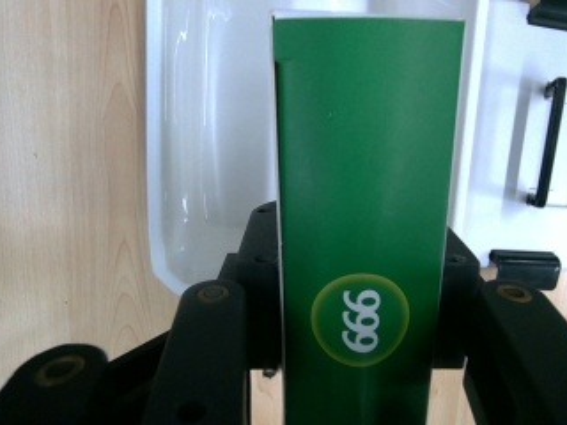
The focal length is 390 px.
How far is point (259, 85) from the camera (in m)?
0.315
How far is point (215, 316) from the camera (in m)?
0.066
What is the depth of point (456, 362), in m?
0.081
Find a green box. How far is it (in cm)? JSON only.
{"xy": [369, 69], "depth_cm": 5.9}
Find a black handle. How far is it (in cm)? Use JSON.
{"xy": [557, 87], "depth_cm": 29.7}
